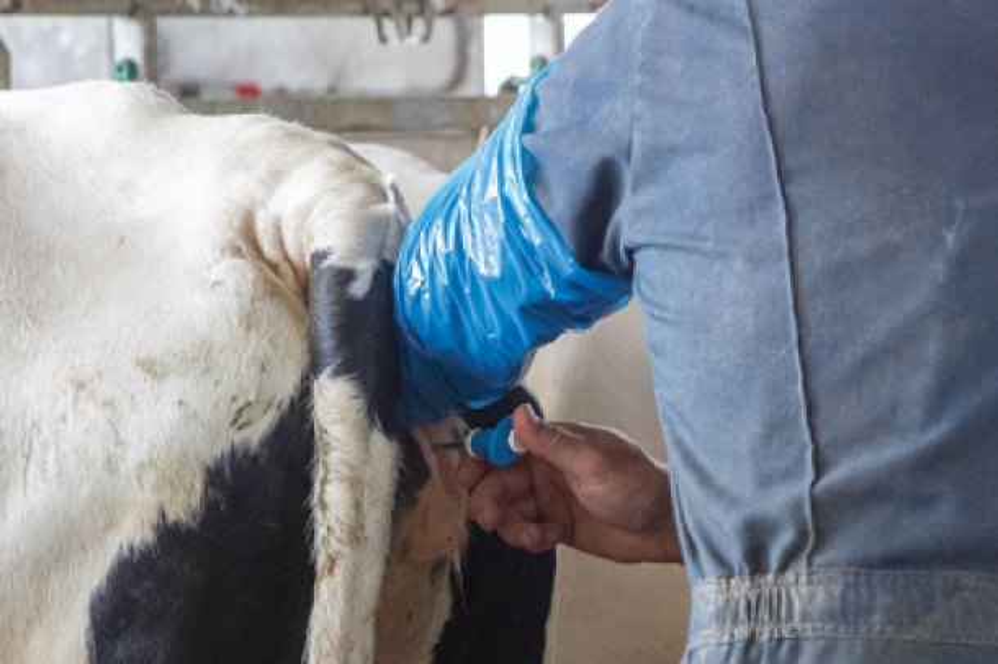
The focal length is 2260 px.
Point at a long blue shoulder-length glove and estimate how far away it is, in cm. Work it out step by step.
Location: (486, 278)
Edge pixels: (444, 416), (545, 72)
Size in the image = √((545 - 444)² + (416 - 72)²) = 359 px
Actual size ≈ 30.0 cm
Distance = focal length × actual size / size in the image = 2260 × 30.0 / 359 = 188.9 cm
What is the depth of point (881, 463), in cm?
163.7
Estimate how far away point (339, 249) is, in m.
1.886
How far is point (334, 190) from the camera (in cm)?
195.1
